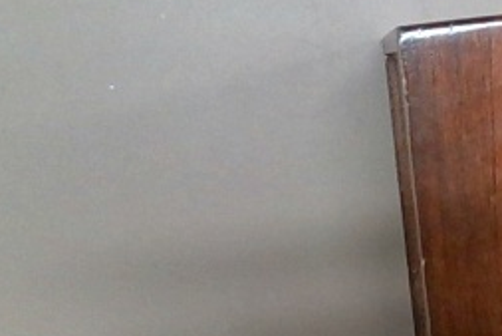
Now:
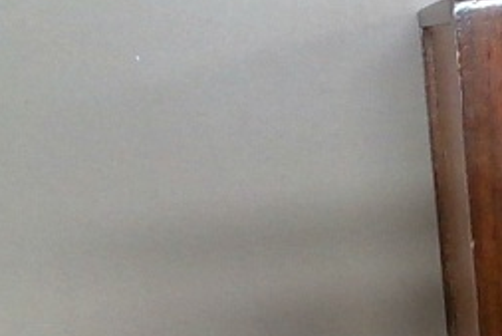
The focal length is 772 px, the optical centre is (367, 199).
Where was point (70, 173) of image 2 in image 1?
[48, 199]
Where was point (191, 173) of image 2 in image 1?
[165, 198]
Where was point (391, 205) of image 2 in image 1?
[360, 226]
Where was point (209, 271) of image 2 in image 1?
[184, 292]
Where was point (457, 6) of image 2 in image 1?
[403, 36]
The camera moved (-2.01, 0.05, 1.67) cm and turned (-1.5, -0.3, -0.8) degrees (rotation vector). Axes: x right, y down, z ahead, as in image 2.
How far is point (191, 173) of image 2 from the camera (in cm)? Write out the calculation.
In image 1: (165, 198)
Lens distortion: small
With the camera's turn undone = (165, 198) rotated by (1.5, 0.3, 0.8) degrees = (169, 175)
Parallax in x = 169 - 191 = -22 px
Pixels from centre = 169 - 367 = -198 px
Depth = (focal length × move right - pixels from centre × move ahead) / parallax = (772 × (-2.01) - (-198) × 1.67) / (-22) = (-1551.72 - (-330.66)) / (-22) = -1221.06 / (-22) = 55.5 cm
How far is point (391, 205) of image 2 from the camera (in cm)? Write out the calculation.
In image 1: (360, 226)
Lens distortion: small
With the camera's turn undone = (360, 226) rotated by (1.5, 0.3, 0.8) degrees = (364, 206)
Parallax in x = 364 - 391 = -27 px
Pixels from centre = 364 - 367 = -3 px
Depth = (focal length × move right - pixels from centre × move ahead) / parallax = (772 × (-2.01) - (-3) × 1.67) / (-27) = (-1551.72 - (-5.01)) / (-27) = -1546.71 / (-27) = 57.3 cm
